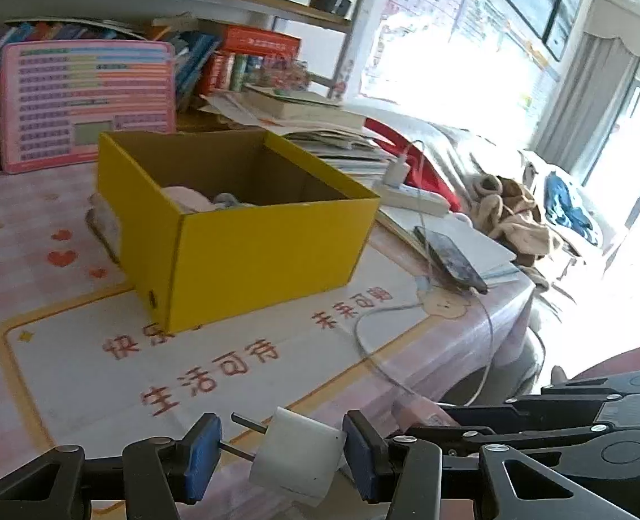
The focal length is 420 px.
Input: Need depth of the white plastic plug adapter at <299, 455> from the camera. [m]
Output: Roughly 0.13 m.
Input: distance the point at <204, 215> and the white plastic plug adapter at <299, 455>
[m]
Output: Roughly 0.21 m.
Input: How much farther into the scene does the point at <627, 152> lie than the point at <395, 247>? [m]
Output: Roughly 2.25 m.
Input: I'm checking: the point at <638, 243> further than 5.5 m from the camera?
Output: No.
Input: If I drew a straight line from the point at <638, 243> to the point at <522, 120>, how long would it be? [m]
Output: Roughly 1.58 m.
Input: In three-dimensional space, how far apart are the point at <395, 247> and the point at <627, 152>? [m]
Output: Roughly 3.59 m.
